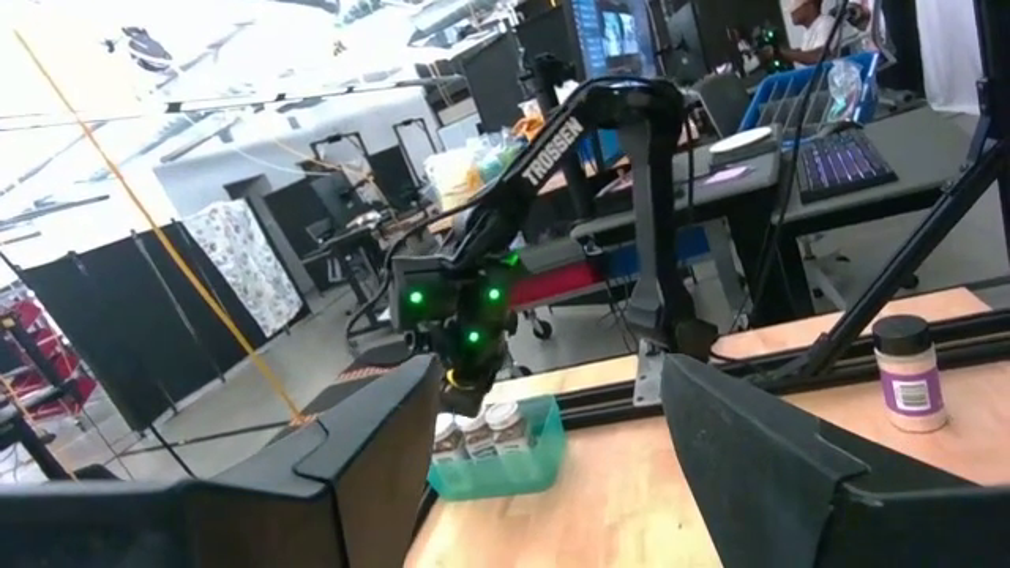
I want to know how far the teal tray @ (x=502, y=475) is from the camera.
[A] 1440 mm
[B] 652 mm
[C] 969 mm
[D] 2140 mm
[B] 652 mm

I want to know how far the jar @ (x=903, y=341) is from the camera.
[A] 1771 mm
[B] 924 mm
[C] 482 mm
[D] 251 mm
[C] 482 mm

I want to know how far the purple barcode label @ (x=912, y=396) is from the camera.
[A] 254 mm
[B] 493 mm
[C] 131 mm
[B] 493 mm

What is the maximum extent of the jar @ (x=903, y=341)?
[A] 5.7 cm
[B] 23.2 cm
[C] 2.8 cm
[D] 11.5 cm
[D] 11.5 cm

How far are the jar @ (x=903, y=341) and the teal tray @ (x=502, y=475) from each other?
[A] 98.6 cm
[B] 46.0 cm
[B] 46.0 cm

